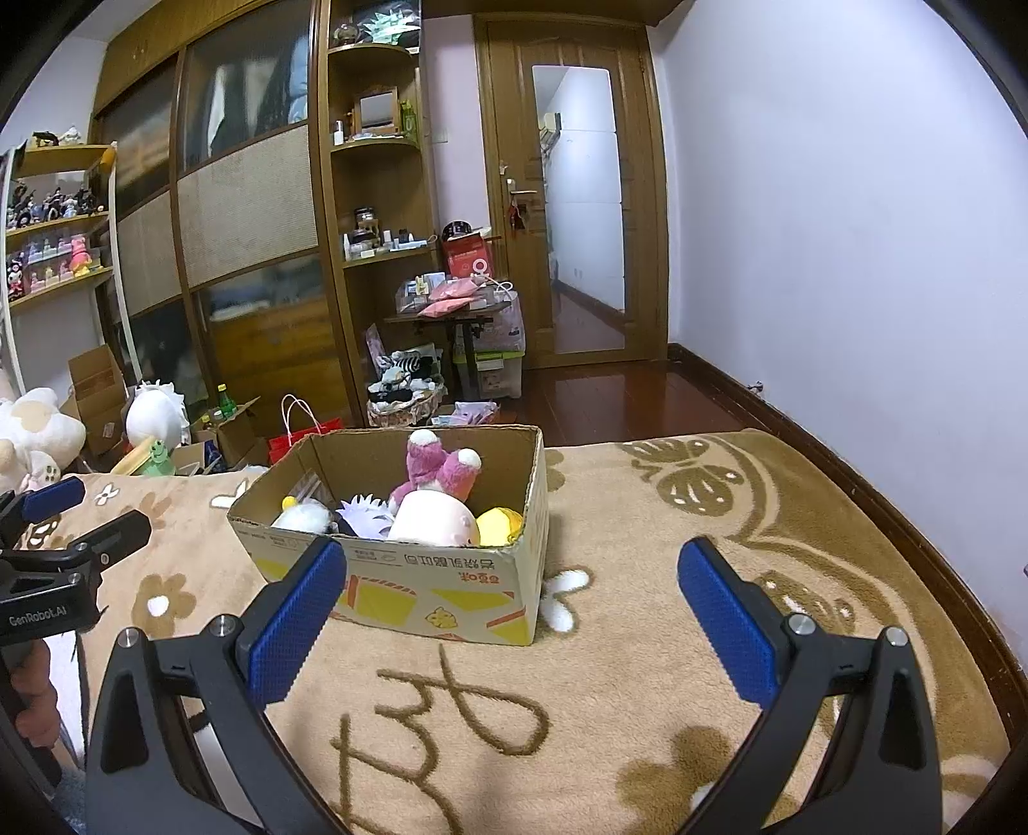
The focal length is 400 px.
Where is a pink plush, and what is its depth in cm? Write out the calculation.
Pixel: (451, 474)
Edges: (407, 471), (470, 491)
Span in the image = sqrt((470 - 407)^2 + (491 - 471)^2) = 66 px
Actual span: about 5.5 cm
Depth = focal length * actual span / span in the image = 400 * 5.5 / 66 = 33.3 cm
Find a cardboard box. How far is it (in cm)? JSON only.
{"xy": [480, 595], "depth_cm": 23.5}
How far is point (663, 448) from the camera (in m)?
0.477
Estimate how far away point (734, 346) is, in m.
1.515
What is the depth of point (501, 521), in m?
0.293
